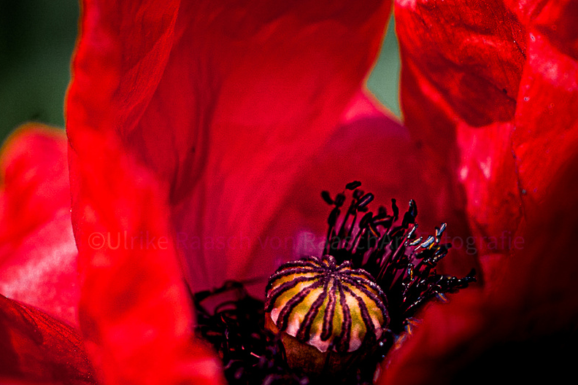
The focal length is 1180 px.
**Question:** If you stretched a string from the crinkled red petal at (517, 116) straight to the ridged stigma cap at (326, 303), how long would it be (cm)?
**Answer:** about 2.4 centimetres

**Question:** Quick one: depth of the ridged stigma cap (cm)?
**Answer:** about 10.8 centimetres

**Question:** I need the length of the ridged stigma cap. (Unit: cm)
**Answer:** about 1.1 centimetres

